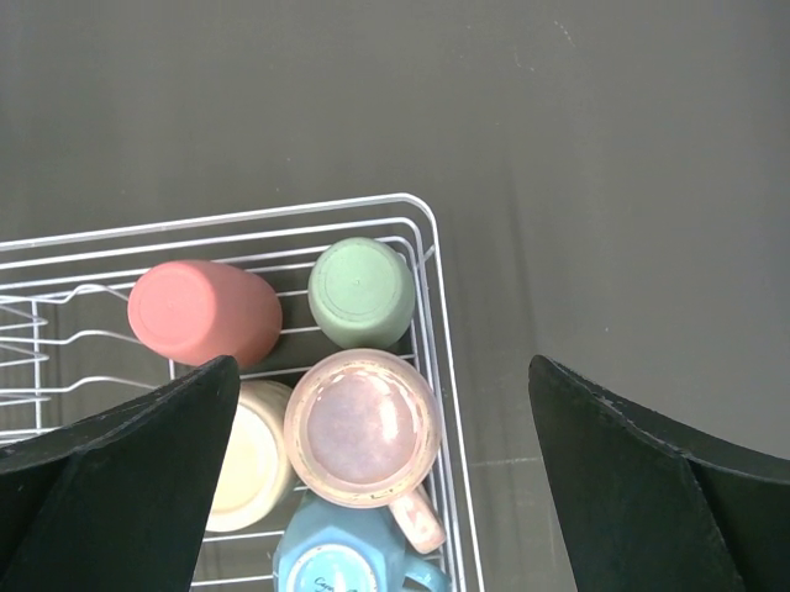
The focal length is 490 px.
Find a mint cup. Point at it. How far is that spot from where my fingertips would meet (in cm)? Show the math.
Where the fingertips would meet: at (382, 365), depth ≈ 14.9 cm
Mint cup: at (361, 292), depth ≈ 27.6 cm
Forward = object depth - fingertip depth = 27.6 - 14.9 = 12.7 cm
Right of the fingertips ≈ -1.6 cm
Down from the fingertips ≈ -2.4 cm
Straight-line distance = √(forward² + right² + down²) = √(12.7² + (-1.6)² + (-2.4)²) = 13.0 cm
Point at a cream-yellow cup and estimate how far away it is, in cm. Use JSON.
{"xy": [253, 455], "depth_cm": 28.1}
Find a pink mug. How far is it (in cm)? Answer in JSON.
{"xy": [361, 427], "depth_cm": 25.7}
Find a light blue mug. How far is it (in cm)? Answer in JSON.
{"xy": [352, 559], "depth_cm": 25.1}
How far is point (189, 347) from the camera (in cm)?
27.6
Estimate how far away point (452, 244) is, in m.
0.403
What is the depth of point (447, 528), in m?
0.366
